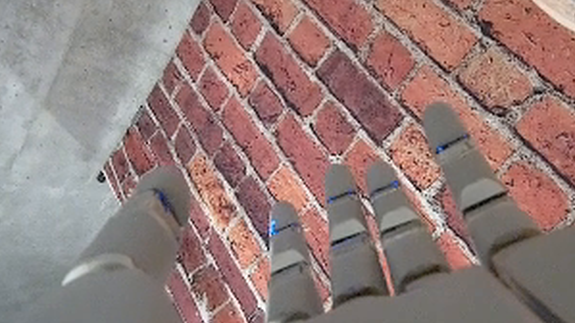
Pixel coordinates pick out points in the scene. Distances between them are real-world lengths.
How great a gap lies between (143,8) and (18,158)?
454mm

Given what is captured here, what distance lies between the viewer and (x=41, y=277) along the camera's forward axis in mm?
1348

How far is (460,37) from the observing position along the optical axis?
2.037 ft

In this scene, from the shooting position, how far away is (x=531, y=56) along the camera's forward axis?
561 millimetres

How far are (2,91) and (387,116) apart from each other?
2.672 feet

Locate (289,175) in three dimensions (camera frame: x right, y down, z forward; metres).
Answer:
(0.004, 0.026, 0.775)

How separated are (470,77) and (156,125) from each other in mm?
718

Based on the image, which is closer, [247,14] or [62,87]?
[247,14]

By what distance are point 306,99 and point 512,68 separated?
1.092 feet

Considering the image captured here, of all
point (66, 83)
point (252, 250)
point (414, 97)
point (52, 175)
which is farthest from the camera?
point (52, 175)

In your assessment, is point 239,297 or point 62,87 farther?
point 62,87

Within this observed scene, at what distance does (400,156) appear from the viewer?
2.132 ft

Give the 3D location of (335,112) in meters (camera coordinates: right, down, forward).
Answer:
(0.082, -0.075, 0.734)

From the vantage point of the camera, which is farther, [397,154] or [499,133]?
[397,154]

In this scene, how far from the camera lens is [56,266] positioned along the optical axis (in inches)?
53.20

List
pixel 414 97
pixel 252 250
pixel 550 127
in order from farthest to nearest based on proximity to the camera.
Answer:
pixel 252 250, pixel 414 97, pixel 550 127

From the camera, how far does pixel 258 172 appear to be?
823mm

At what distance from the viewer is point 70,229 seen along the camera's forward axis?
1.291 meters

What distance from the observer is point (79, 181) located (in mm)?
1203

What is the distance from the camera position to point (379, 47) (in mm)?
698

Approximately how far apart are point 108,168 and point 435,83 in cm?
87.4

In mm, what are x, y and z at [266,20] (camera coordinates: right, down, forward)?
(-40, -251, 861)

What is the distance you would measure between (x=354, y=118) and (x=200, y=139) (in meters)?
0.377
